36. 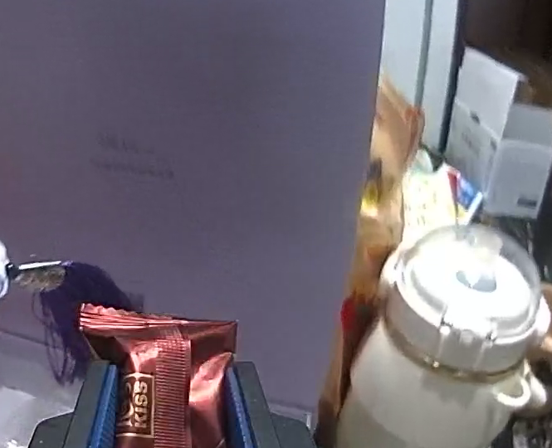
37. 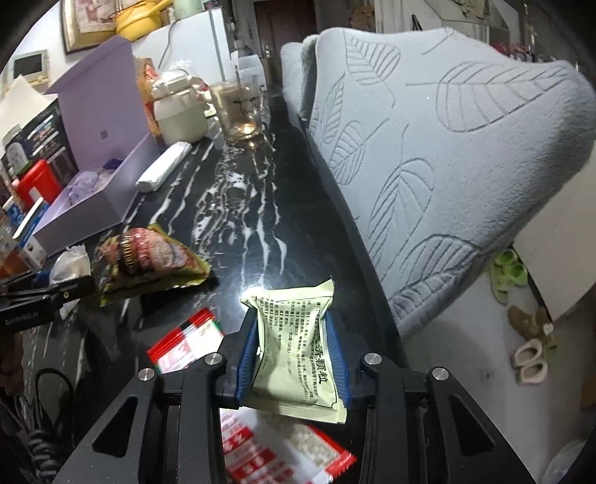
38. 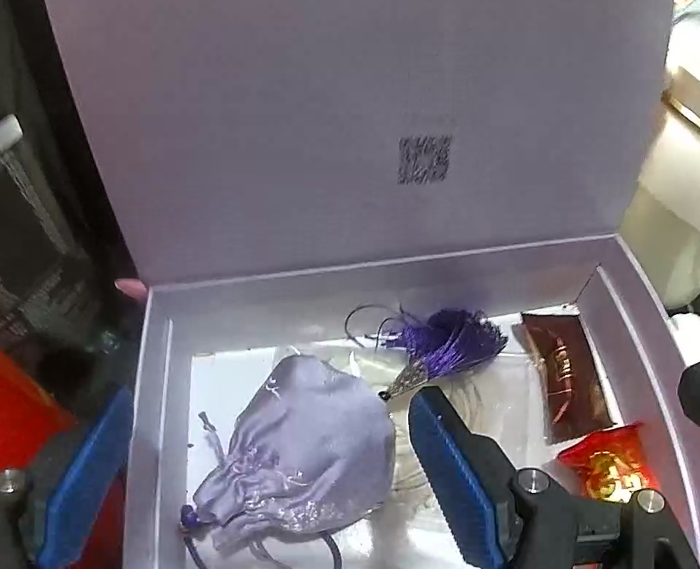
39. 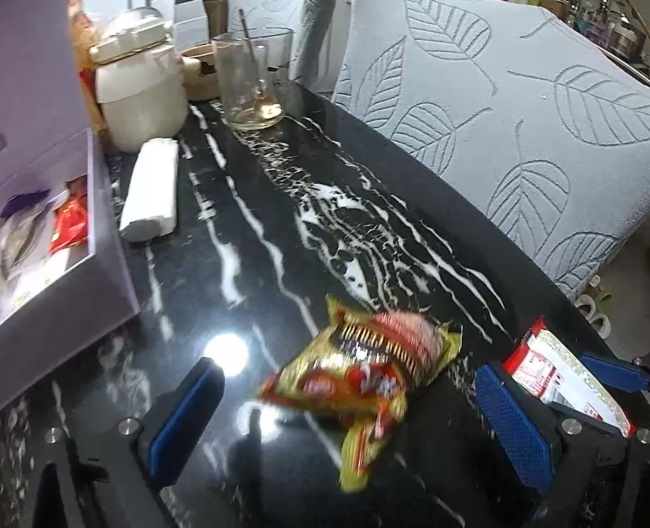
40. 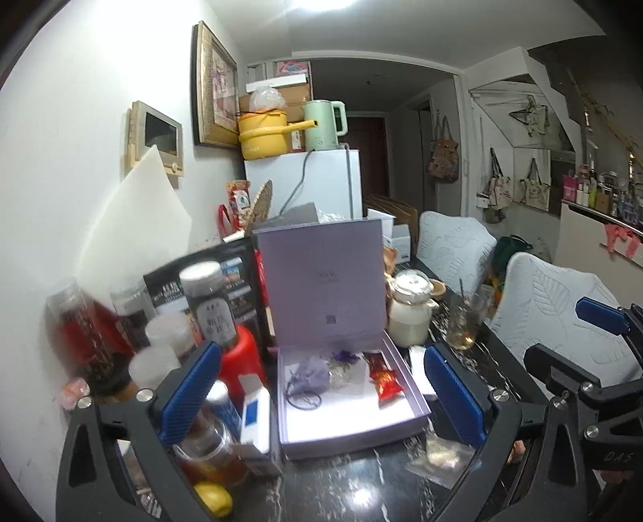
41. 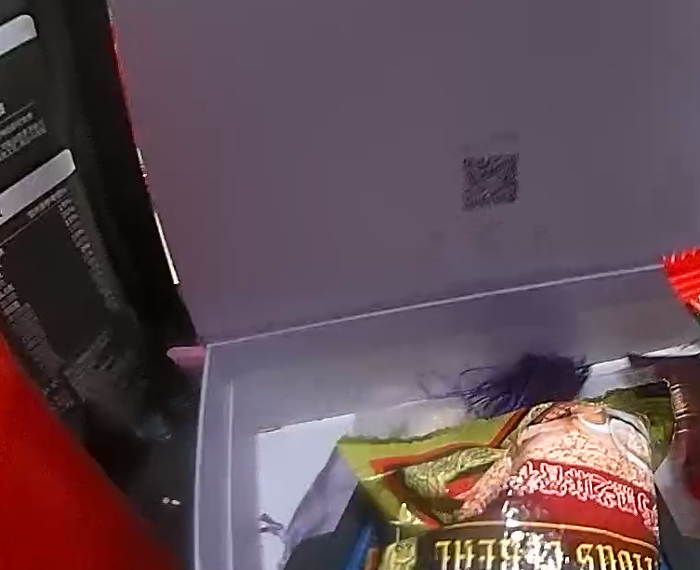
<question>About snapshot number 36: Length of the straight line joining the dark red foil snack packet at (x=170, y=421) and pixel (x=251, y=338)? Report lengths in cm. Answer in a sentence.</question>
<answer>Measured point to point, the dark red foil snack packet at (x=170, y=421) and pixel (x=251, y=338) are 15.6 cm apart.</answer>
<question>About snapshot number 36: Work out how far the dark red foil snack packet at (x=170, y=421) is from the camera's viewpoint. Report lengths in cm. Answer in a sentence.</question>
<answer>Looking through the camera, the dark red foil snack packet at (x=170, y=421) is about 10.5 cm away.</answer>
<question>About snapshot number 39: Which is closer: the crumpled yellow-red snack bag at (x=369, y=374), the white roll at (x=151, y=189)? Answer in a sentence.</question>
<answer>Weighing the crumpled yellow-red snack bag at (x=369, y=374) against the white roll at (x=151, y=189) for camera distance, the nearer is the crumpled yellow-red snack bag.</answer>
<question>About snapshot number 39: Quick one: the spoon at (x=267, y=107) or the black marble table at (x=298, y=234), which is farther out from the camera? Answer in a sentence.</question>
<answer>Comparing the black marble table at (x=298, y=234) with the spoon at (x=267, y=107), the object at greater depth is the spoon.</answer>
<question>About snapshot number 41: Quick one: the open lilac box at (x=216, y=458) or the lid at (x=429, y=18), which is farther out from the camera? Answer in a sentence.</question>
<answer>Comparing how far the lid at (x=429, y=18) and the open lilac box at (x=216, y=458) are from the camera, the farther is the open lilac box.</answer>
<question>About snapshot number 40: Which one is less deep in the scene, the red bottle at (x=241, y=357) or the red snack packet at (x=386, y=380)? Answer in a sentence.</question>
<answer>Of the two, the red bottle at (x=241, y=357) and the red snack packet at (x=386, y=380), the one nearest the camera is the red bottle.</answer>
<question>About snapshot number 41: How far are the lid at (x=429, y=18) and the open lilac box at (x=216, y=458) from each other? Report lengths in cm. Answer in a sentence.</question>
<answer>As the crow flies, the lid at (x=429, y=18) to the open lilac box at (x=216, y=458) is 15.0 cm.</answer>
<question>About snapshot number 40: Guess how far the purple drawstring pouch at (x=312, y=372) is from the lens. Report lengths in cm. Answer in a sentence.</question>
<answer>The z-distance from the camera to the purple drawstring pouch at (x=312, y=372) is 40.2 cm.</answer>
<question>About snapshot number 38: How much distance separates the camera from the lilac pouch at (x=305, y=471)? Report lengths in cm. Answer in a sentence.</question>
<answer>The lilac pouch at (x=305, y=471) appears at a camera distance of 13.1 cm.</answer>
